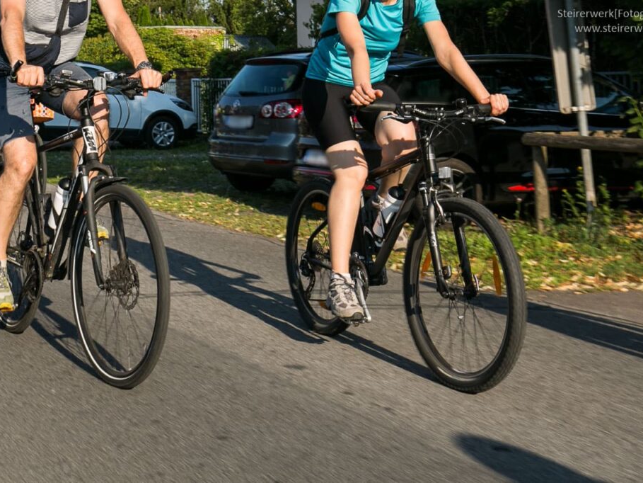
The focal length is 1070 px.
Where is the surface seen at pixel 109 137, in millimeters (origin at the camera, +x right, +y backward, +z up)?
(-970, -4921, 475)

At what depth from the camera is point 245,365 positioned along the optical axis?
4.98 meters

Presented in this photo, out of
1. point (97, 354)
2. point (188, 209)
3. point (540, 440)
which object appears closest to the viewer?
point (540, 440)

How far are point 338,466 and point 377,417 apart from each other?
566 mm

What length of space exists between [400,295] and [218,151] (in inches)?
200

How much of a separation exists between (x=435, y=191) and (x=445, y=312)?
0.53 metres

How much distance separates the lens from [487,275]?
4.39 meters

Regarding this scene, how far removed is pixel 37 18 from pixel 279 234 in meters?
4.32

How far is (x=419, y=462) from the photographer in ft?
12.1

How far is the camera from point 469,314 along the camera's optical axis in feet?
14.8

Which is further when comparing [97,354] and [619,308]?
[619,308]

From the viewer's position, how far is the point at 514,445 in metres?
3.87

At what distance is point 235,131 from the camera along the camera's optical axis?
11.0 metres

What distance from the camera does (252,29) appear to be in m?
42.3

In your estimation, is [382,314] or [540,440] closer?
[540,440]

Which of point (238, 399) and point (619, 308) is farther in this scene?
point (619, 308)

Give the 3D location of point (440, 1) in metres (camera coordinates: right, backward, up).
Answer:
(1.51, -13.61, 3.04)

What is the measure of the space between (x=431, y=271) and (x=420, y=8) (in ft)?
4.20

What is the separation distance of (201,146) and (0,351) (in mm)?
15315

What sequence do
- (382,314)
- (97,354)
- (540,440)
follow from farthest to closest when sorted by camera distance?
1. (382,314)
2. (97,354)
3. (540,440)

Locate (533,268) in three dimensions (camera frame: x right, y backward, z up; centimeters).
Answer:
(146, -740, -18)

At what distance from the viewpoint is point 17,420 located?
4179 millimetres

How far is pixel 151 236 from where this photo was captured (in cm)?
426
